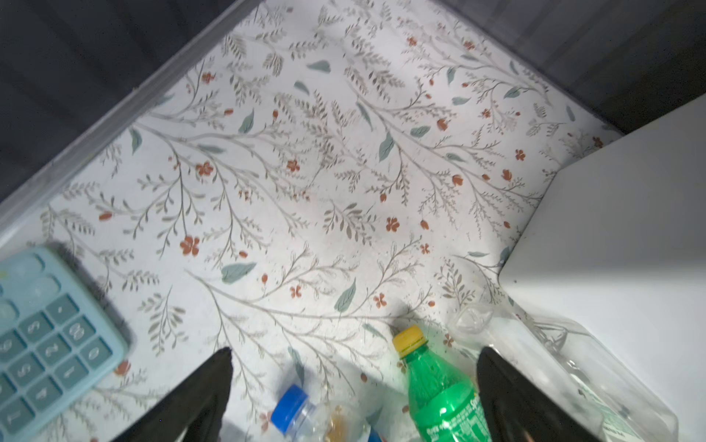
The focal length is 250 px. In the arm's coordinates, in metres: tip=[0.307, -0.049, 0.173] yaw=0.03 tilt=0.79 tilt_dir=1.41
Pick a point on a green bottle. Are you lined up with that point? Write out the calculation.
Green bottle: at (445, 399)
Going straight down, the gripper lands at: (321, 329)
Gap right in the picture ≈ 0.096 m
Gap up in the picture ≈ -0.048 m
Picture right, in the arm's axes = (cos(yaw), sin(yaw)) = (cos(0.03), sin(0.03)) = (1.000, 0.030)
Picture up, in the arm's axes = (-sin(yaw), cos(yaw)) = (-0.030, 1.000)
Move = gap right × picture right + gap up × picture up = 0.096 × (1.000, 0.030) + (-0.048) × (-0.030, 1.000) = (0.097, -0.045) m
Goal = tip + move = (0.307, -0.049) + (0.097, -0.045) = (0.404, -0.094) m
Distance to move = √(0.097² + (-0.045)²) = 0.107 m
Lined up (within 0.02 m)? 0.107 ≥ 0.02, so no
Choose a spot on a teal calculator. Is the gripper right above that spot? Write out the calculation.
Teal calculator: at (62, 344)
Going straight down, the gripper lands at: (321, 329)
Gap right in the picture ≈ -0.198 m
Gap up in the picture ≈ -0.004 m
Picture right, in the arm's axes = (cos(yaw), sin(yaw)) = (cos(0.03), sin(0.03)) = (1.000, 0.030)
Picture up, in the arm's axes = (-sin(yaw), cos(yaw)) = (-0.030, 1.000)
Move = gap right × picture right + gap up × picture up = -0.198 × (1.000, 0.030) + (-0.004) × (-0.030, 1.000) = (-0.198, -0.010) m
Goal = tip + move = (0.307, -0.049) + (-0.198, -0.010) = (0.109, -0.059) m
Distance to move = √((-0.198)² + (-0.010)²) = 0.198 m
Lined up (within 0.02 m)? 0.198 ≥ 0.02, so no
